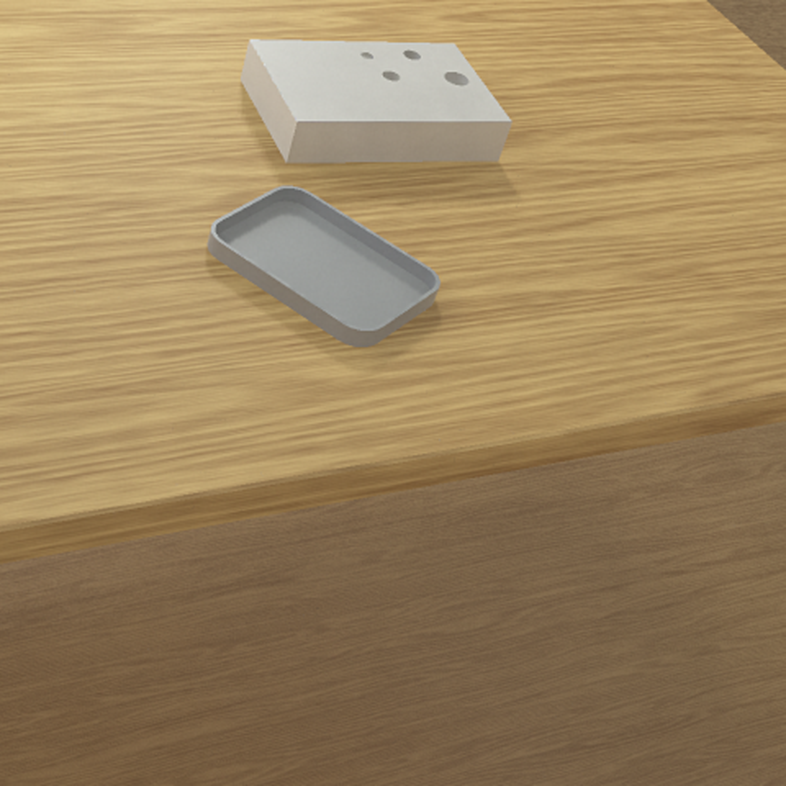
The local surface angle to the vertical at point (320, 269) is 90 degrees.
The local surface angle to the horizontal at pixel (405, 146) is 90 degrees.
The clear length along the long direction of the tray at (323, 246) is 13.3 cm.
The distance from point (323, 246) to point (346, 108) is 13.4 cm.
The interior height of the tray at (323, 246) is 1.1 cm.
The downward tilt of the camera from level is 39 degrees.
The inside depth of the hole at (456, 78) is 0.7 cm.
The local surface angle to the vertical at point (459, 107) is 90 degrees.
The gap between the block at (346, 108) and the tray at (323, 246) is 4.9 cm.
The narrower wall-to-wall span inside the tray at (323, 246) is 9.3 cm.
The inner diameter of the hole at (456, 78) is 2.0 cm.
